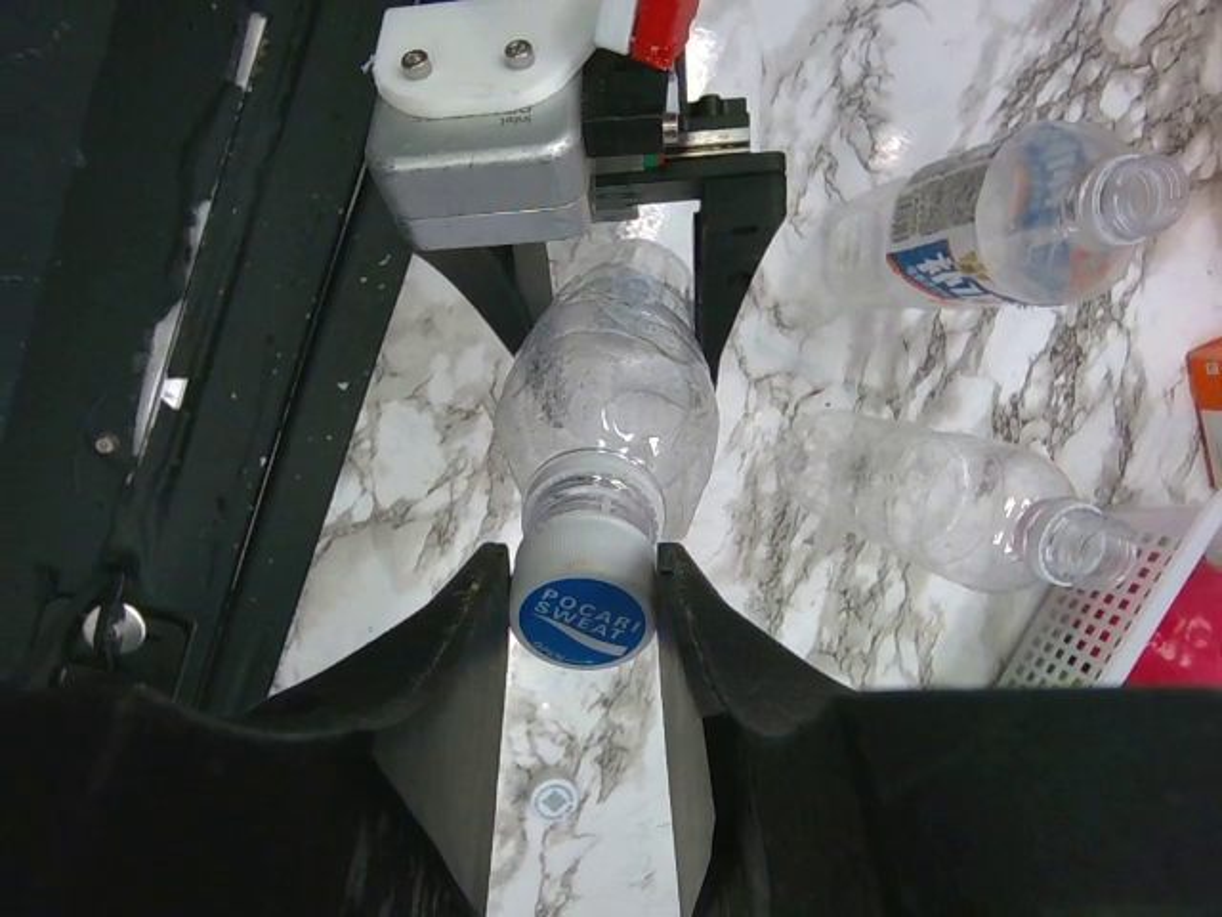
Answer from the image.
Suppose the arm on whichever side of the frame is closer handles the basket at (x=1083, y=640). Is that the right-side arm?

yes

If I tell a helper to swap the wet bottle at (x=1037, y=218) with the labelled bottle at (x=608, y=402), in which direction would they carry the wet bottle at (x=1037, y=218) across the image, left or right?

left

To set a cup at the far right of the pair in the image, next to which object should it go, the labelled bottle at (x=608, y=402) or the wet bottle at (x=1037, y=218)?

the wet bottle

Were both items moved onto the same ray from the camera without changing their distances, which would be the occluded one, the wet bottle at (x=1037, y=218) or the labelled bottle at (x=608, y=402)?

the wet bottle

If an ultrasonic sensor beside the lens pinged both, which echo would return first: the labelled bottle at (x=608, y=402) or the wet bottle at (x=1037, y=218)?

the labelled bottle

